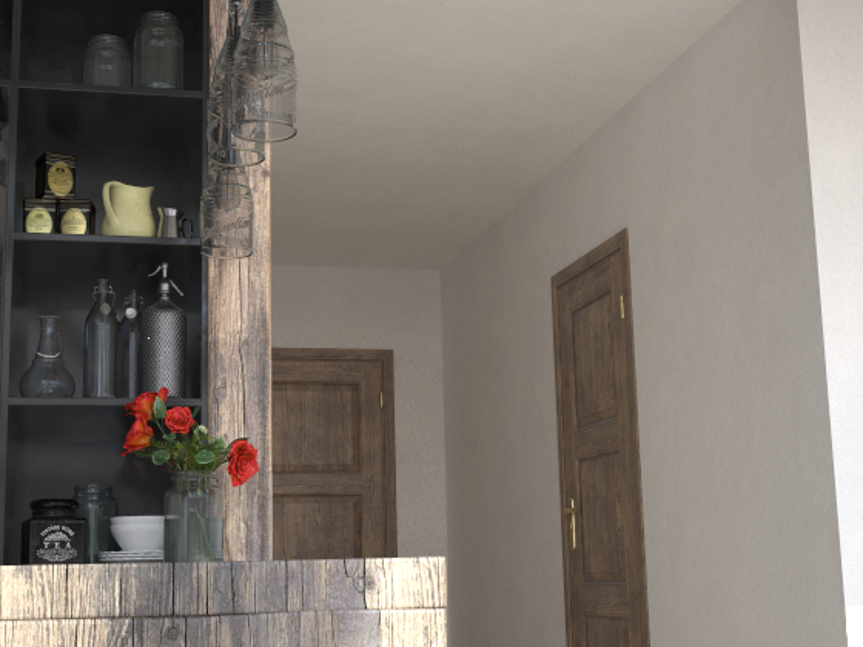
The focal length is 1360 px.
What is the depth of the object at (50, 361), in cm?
329.3
